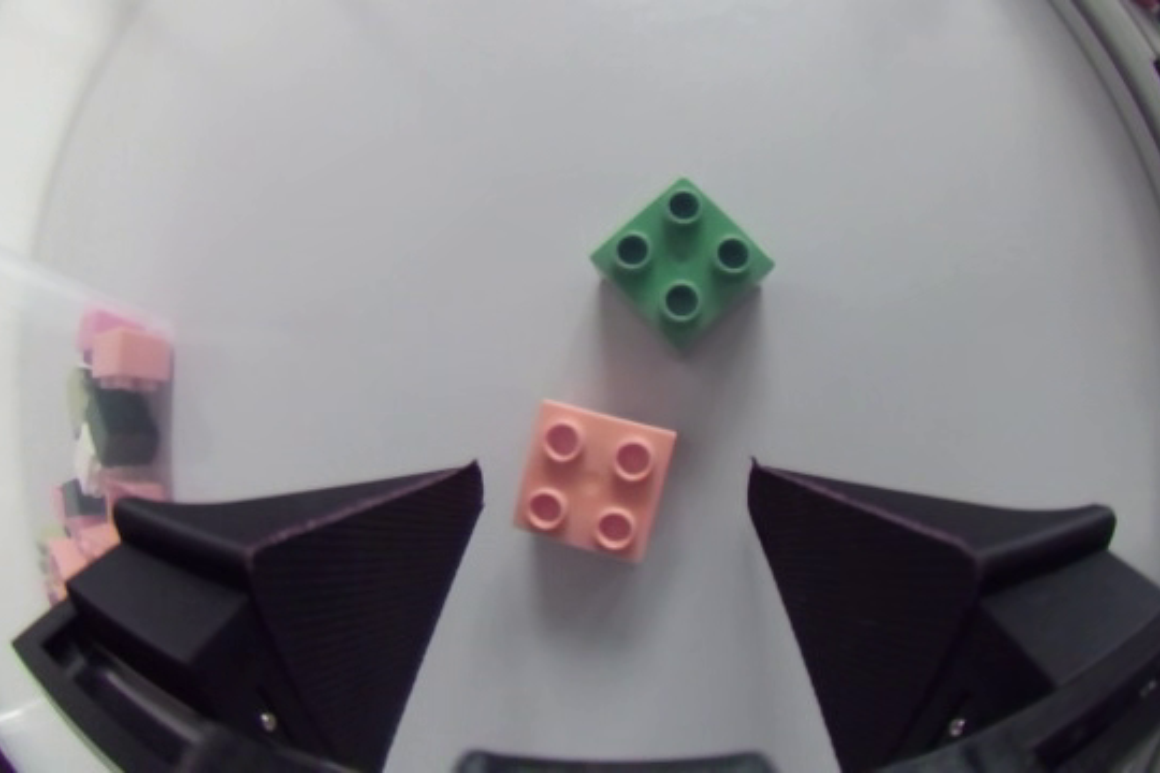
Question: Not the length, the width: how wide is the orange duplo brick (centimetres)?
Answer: 3.0 centimetres.

